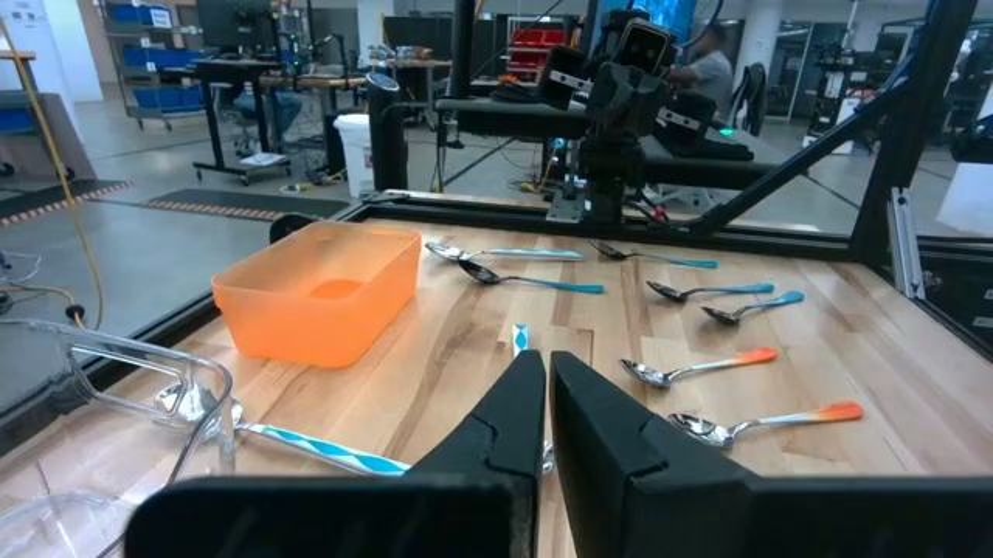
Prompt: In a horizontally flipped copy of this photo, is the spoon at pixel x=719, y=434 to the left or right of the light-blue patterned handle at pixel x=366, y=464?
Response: Left

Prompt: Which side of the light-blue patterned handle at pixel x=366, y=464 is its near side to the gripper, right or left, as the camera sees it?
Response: Right

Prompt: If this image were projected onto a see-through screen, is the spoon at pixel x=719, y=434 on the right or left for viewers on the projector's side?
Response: Right

